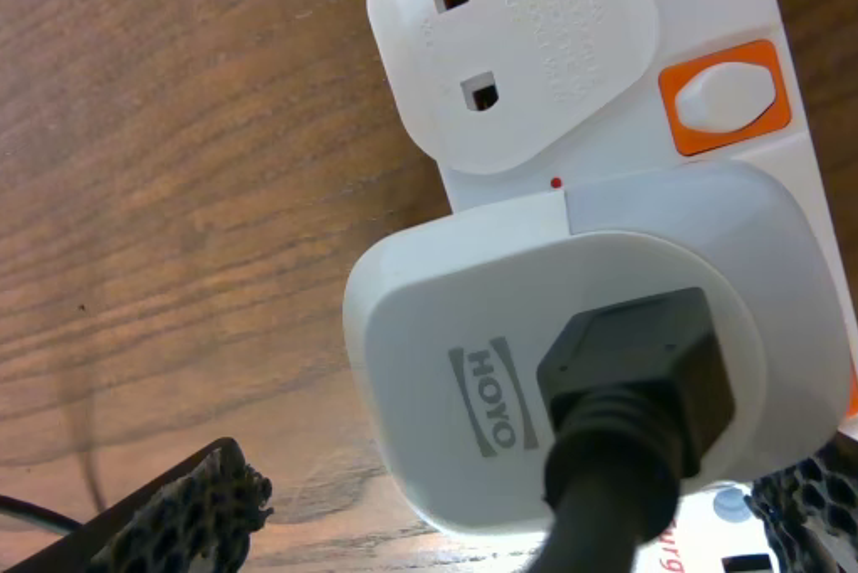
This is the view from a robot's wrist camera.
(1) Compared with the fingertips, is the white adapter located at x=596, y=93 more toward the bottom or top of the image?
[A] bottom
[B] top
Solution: [B] top
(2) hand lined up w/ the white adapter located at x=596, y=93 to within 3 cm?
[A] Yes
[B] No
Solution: [B] No
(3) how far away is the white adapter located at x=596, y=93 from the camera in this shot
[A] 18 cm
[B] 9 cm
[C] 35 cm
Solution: [B] 9 cm
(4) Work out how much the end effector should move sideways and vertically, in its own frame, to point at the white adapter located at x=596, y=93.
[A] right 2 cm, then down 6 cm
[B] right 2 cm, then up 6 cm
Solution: [B] right 2 cm, then up 6 cm
